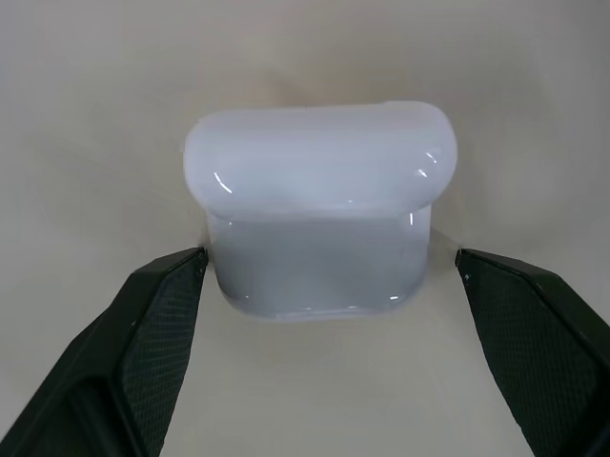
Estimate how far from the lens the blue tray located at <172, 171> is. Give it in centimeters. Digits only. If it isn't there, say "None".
None
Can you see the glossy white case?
yes
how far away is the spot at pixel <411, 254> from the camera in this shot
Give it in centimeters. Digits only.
8.8
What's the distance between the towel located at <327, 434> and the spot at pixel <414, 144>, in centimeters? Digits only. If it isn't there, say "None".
None
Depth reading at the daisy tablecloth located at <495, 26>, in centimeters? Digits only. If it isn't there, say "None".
None
